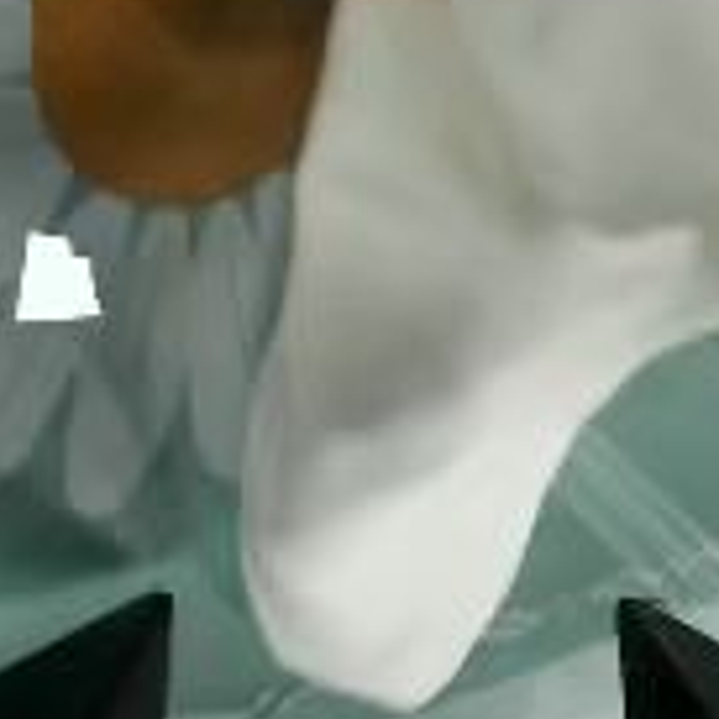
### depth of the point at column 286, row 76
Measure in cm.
13.9cm.

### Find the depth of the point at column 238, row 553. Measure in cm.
18.6cm.

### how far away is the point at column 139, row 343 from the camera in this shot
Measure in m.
0.151m.

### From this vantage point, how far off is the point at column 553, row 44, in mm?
160mm.

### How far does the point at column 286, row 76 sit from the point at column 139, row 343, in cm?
3.6cm.

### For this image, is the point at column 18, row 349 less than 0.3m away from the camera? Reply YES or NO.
YES.

